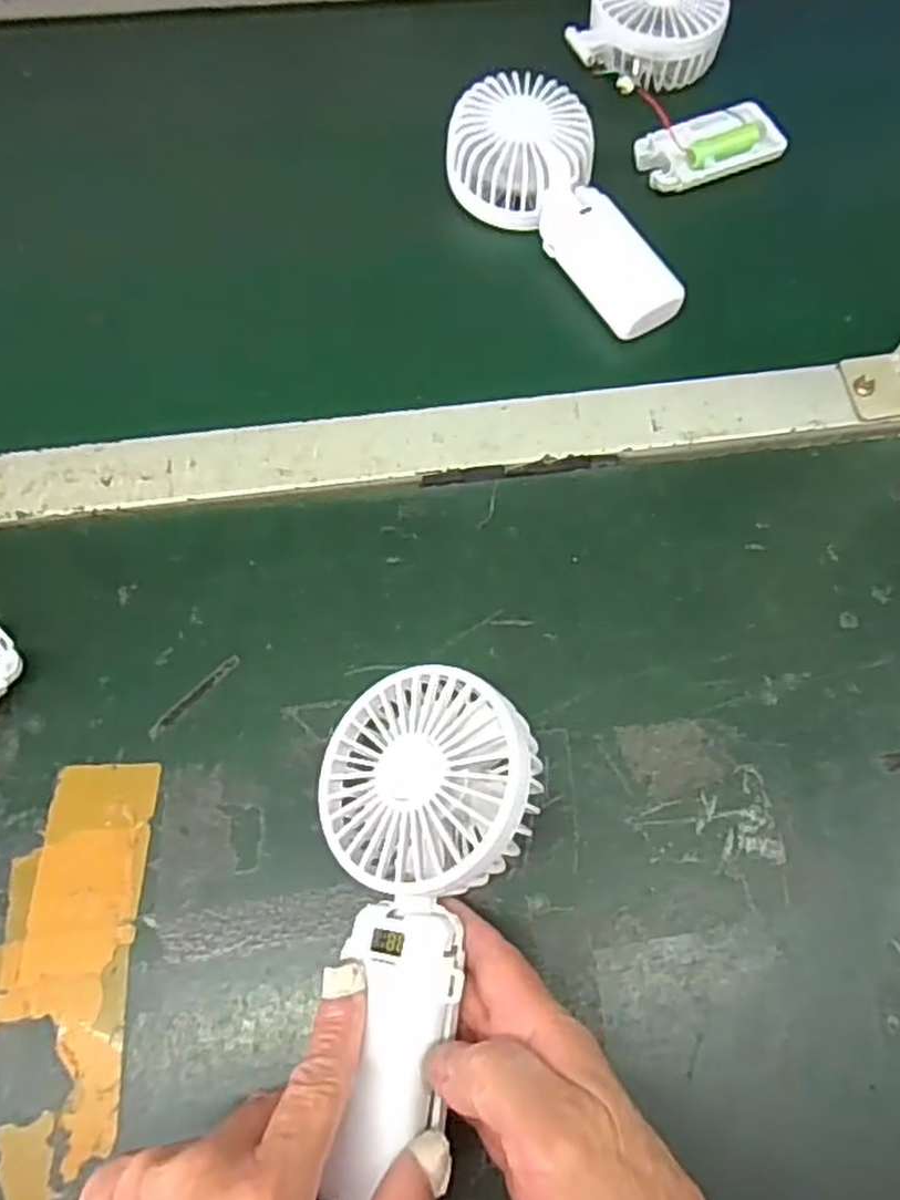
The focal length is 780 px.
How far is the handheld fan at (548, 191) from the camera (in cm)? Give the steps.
Opposite edges: (485, 76), (628, 341)
Real size ≈ 17.5 cm
Size in pixels = √((628 - 485)² + (341 - 76)²) = 301 px
Depth = focal length × real size / size in pixels = 780 × 17.5 / 301 = 45.3 cm
